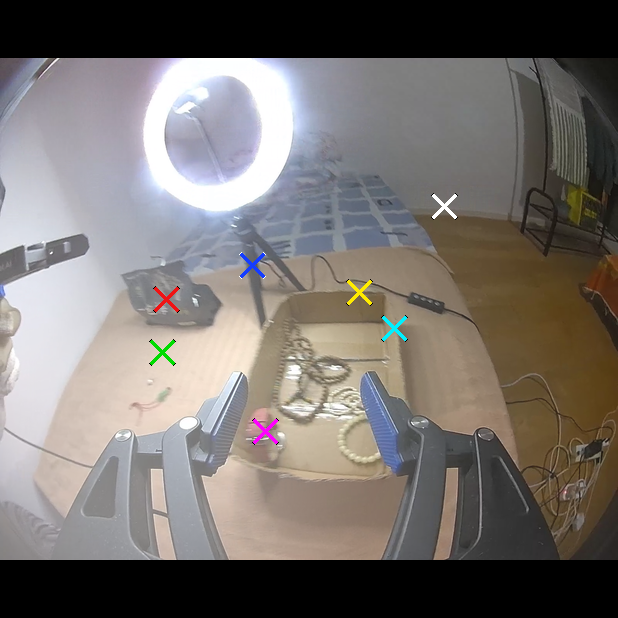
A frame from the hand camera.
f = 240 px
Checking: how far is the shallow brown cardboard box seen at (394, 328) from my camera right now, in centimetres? Depth: 28.8 cm.
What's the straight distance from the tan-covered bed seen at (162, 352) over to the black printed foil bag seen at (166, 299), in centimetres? That's roughly 11.2 cm.
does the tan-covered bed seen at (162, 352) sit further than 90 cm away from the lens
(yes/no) no
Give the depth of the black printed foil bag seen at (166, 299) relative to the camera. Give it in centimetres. I'd say 45.1 cm.
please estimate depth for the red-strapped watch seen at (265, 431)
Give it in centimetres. Around 22.2 cm.
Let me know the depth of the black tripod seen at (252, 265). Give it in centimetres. 39.0 cm from the camera.
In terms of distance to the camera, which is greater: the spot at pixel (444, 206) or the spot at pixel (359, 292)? That would be the spot at pixel (444, 206).
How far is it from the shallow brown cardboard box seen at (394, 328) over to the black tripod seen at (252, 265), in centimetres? Looks like 24.9 cm.
